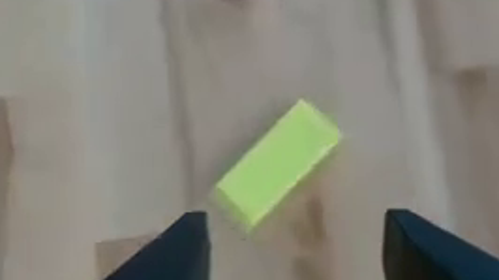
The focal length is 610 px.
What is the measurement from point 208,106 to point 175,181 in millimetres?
31

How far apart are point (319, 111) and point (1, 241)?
0.440 feet

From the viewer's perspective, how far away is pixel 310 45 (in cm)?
22.5

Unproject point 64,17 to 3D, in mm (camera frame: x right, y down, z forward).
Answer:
(-74, -49, 243)

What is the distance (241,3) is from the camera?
0.231 metres

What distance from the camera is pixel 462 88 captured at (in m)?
0.214

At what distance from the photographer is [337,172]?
0.219 meters

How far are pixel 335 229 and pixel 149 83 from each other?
0.089m

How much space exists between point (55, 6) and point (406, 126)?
0.478 feet

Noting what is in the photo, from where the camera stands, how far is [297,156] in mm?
220

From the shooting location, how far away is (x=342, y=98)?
0.221m

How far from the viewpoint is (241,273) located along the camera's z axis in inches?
8.72

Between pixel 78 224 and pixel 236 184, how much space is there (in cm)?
6.5

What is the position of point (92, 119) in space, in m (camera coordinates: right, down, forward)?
(-0.061, -0.008, 0.237)

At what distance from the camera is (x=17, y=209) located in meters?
0.239

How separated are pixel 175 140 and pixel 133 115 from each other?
19 mm

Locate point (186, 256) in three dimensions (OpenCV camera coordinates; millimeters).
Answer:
(-9, 16, 85)

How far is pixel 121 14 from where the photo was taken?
0.239 metres
